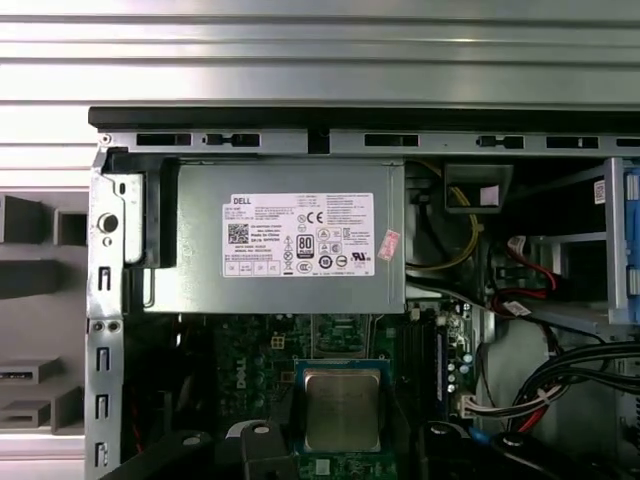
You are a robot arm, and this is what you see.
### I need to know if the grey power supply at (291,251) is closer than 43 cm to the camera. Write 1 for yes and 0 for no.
1

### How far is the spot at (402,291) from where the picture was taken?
20.3 cm

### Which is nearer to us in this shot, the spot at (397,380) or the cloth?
Not in the image

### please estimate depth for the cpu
15.1 cm

